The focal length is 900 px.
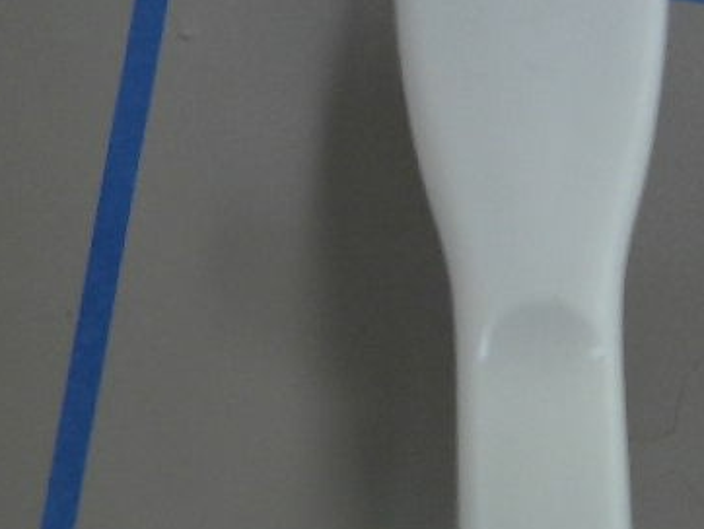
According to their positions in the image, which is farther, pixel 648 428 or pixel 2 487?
pixel 2 487

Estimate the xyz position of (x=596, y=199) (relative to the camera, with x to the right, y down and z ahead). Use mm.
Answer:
(39, -10, 140)

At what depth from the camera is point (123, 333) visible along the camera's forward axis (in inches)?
10.93

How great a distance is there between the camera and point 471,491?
0.470 ft

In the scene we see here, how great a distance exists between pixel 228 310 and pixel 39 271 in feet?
0.19

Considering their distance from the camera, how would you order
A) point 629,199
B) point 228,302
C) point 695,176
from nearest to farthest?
point 629,199 → point 695,176 → point 228,302

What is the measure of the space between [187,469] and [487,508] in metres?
0.15

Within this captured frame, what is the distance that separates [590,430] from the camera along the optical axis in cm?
13.9

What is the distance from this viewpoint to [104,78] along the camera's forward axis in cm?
27.8

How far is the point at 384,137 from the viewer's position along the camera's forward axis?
266mm

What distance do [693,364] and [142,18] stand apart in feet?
0.63

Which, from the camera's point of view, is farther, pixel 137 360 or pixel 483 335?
pixel 137 360

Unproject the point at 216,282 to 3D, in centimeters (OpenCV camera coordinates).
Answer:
(-4.0, 0.5, 27.4)

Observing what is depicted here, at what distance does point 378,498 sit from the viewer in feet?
0.87

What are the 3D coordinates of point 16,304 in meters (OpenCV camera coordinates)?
(-0.099, 0.012, 0.282)

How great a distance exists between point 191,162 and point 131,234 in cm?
2.8

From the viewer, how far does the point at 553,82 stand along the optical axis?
0.462ft

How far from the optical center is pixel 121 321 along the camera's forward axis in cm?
27.8

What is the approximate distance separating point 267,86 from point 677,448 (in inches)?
6.34

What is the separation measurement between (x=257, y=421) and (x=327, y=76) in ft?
0.34

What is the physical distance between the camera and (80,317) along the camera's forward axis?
279mm

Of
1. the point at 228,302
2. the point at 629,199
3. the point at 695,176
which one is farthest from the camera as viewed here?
the point at 228,302

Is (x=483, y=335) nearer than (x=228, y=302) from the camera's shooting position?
Yes
